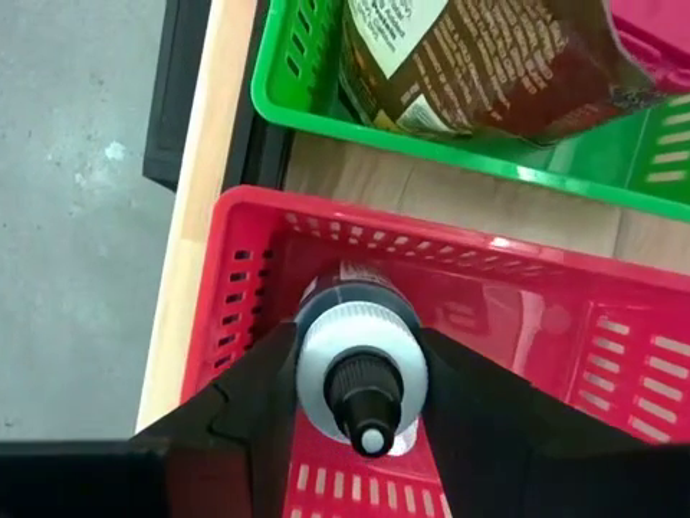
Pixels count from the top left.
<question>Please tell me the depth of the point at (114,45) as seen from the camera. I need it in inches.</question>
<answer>Roughly 38.5in</answer>
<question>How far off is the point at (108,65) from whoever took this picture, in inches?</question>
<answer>Roughly 38.6in</answer>
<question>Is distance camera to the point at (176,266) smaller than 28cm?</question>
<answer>Yes</answer>
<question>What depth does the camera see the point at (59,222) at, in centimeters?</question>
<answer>Roughly 100.0cm</answer>
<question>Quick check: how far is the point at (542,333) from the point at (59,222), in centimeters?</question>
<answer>Roughly 108.8cm</answer>
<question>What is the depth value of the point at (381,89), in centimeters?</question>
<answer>Roughly 14.3cm</answer>
